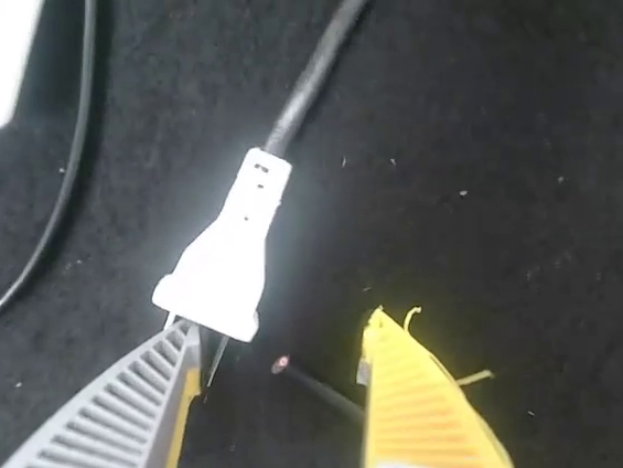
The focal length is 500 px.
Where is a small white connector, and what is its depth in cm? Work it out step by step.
Location: (215, 286)
Edges: (200, 323), (268, 153)
Apparent span = √((268 - 200)² + (323 - 153)²) = 183 px
True span ≈ 4.0 cm
Distance = focal length · true span / apparent span = 500 · 4.0 / 183 = 10.9 cm
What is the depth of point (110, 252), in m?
0.12
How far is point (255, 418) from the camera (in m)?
0.12
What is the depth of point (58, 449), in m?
0.08
